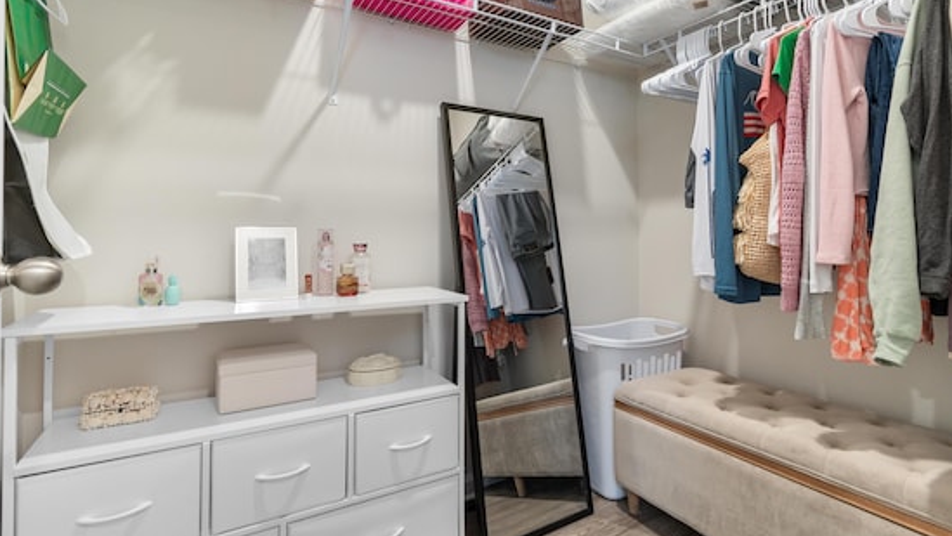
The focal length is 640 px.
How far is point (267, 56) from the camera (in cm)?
170.9
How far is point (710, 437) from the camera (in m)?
1.663
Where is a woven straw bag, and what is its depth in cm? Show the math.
Pixel: (755, 217)
Edges: (756, 139), (758, 280)
Apparent size = sqrt((758 - 756)^2 + (280 - 139)^2) = 141 px
True size: about 34.5 cm
Depth = focal length * true size / apparent size = 640 * 34.5 / 141 = 156.6 cm
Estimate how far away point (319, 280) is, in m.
1.690
